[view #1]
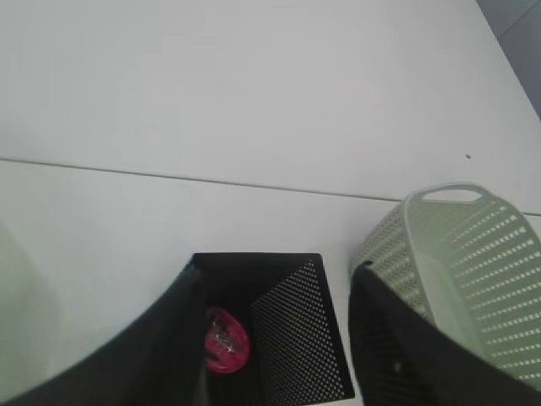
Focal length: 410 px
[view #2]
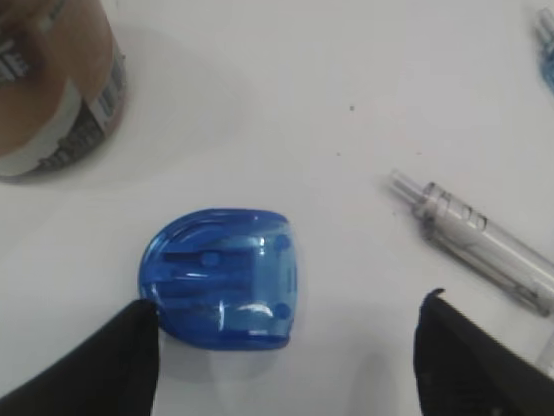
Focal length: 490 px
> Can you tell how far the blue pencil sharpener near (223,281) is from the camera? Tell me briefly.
Around 5.0 inches.
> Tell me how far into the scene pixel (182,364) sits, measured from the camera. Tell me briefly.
Roughly 5.3 inches from the viewpoint.
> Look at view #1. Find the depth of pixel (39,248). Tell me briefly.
Estimated at 10.3 inches.
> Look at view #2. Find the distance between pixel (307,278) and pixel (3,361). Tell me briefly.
It comes to 3.3 inches.
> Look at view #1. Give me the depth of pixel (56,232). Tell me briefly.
About 10.6 inches.
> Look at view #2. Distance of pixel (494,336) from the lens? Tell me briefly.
Close to 5.6 inches.
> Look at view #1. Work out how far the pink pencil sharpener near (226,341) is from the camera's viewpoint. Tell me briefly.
That's 10.5 inches.
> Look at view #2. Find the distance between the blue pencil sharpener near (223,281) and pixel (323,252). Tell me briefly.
Best guess: 1.4 inches.
